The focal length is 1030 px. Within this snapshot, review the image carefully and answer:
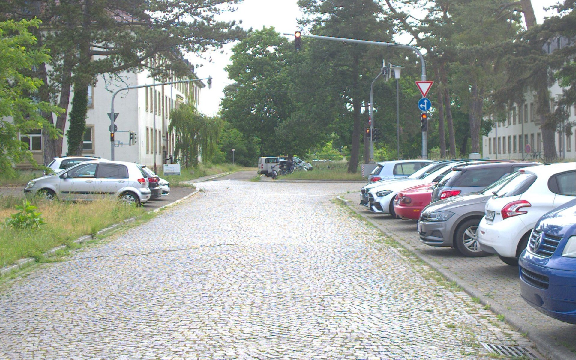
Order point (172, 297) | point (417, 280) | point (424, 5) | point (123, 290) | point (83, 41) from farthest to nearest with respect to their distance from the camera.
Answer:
point (424, 5), point (83, 41), point (417, 280), point (123, 290), point (172, 297)

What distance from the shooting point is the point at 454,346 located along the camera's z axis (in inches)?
342

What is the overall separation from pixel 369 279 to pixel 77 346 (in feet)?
18.2

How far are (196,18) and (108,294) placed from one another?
41.3 m

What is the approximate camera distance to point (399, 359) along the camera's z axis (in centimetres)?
810

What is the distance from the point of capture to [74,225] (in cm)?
2137

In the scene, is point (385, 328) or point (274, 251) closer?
point (385, 328)

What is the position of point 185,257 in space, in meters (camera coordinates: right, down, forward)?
(-1.54, 1.24, 15.79)

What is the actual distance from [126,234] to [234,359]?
13940 mm

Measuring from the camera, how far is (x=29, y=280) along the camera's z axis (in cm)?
1381

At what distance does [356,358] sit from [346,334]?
99cm

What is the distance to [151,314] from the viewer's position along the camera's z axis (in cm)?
1005

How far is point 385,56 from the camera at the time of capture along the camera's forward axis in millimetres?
71997

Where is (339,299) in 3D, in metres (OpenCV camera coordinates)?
(0.58, 1.33, 11.21)

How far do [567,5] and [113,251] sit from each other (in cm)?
2161

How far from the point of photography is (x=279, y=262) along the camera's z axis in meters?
15.0

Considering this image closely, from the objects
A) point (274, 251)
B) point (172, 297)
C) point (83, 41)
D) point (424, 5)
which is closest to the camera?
point (172, 297)

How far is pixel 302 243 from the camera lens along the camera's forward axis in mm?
18499

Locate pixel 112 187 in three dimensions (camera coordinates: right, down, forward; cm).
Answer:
(-524, 32, 3095)

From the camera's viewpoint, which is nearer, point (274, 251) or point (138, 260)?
point (138, 260)

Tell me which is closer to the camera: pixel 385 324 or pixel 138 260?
pixel 385 324

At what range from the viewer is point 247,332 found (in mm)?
9086

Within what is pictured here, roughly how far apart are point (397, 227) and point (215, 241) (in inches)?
219
